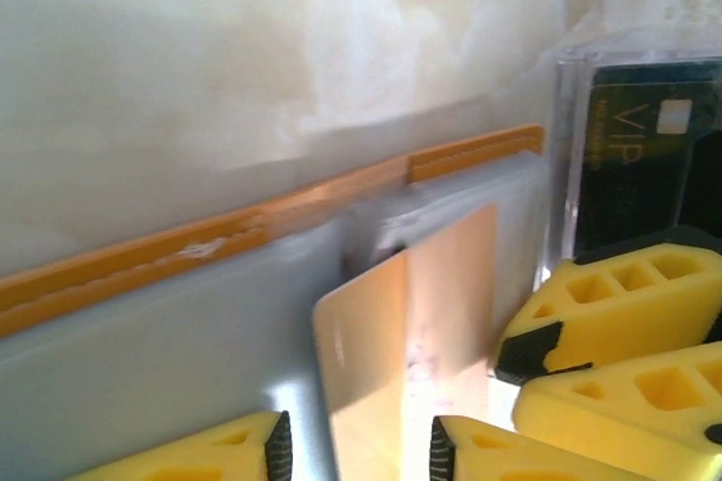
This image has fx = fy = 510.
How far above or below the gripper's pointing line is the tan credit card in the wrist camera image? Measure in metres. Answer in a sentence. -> Go 0.013 m up.
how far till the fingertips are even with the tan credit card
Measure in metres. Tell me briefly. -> 0.016 m in the pointing direction.
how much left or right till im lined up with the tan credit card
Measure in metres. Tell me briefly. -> Close to 0.009 m right.
